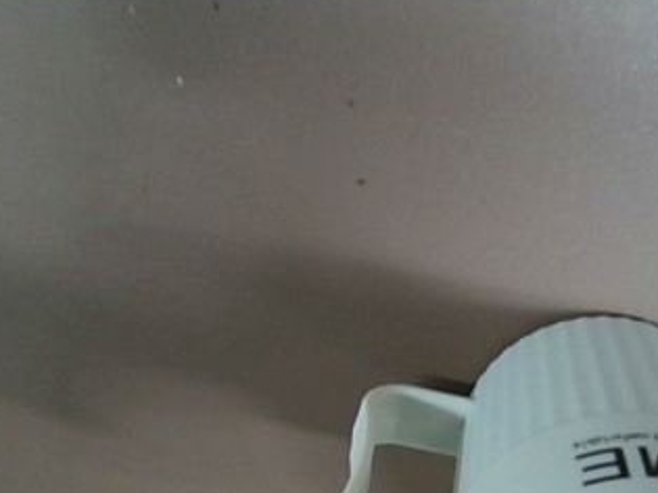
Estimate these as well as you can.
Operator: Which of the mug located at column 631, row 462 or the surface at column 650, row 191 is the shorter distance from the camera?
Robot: mug located at column 631, row 462
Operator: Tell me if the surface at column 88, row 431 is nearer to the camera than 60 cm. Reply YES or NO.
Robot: YES
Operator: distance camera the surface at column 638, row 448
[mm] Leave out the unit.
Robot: 145
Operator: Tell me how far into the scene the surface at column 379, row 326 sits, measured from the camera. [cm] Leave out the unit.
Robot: 22.1
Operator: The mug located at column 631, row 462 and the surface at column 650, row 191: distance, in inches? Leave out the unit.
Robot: 3.1
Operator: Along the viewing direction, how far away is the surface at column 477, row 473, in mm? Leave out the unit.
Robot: 167
